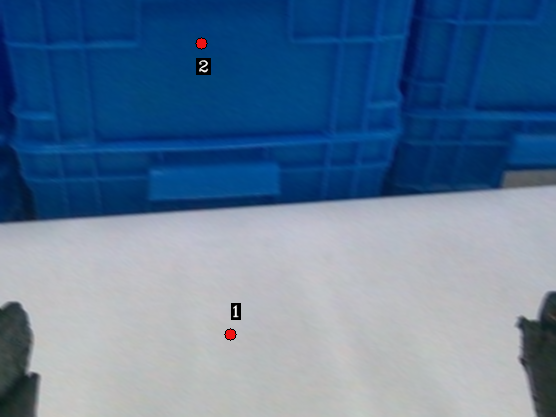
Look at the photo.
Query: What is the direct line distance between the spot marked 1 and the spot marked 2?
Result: About 0.203 m.
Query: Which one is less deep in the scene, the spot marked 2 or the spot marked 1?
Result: The spot marked 1.
